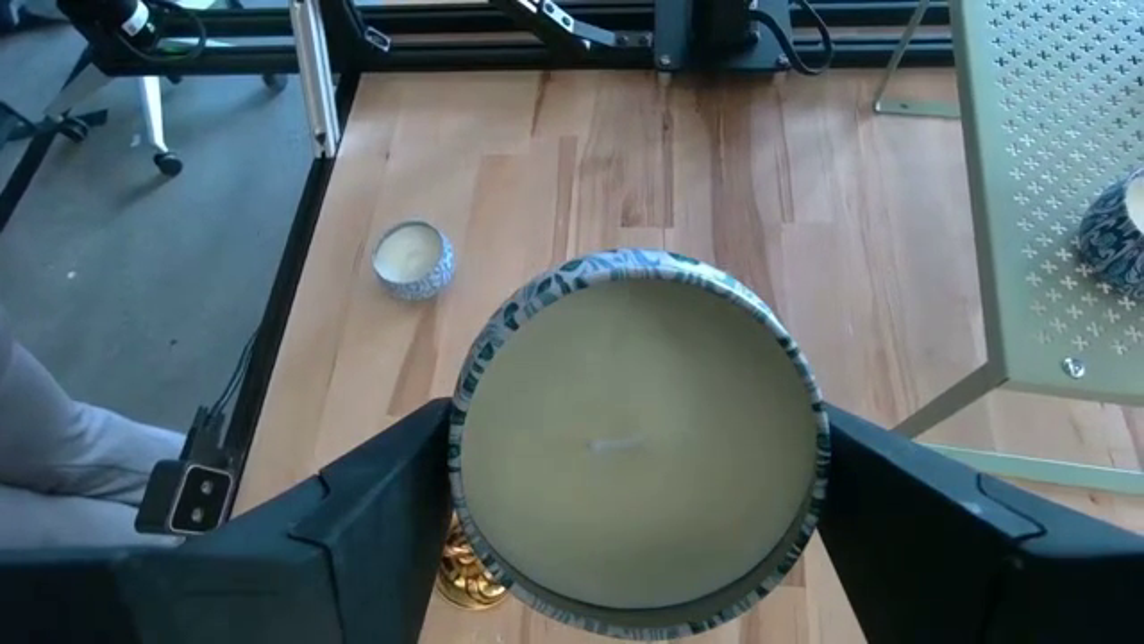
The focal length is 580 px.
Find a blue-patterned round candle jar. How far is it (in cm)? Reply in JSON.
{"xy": [412, 258], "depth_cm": 46.3}
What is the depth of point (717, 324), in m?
0.088
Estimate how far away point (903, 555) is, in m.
0.076
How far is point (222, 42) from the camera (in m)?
0.612
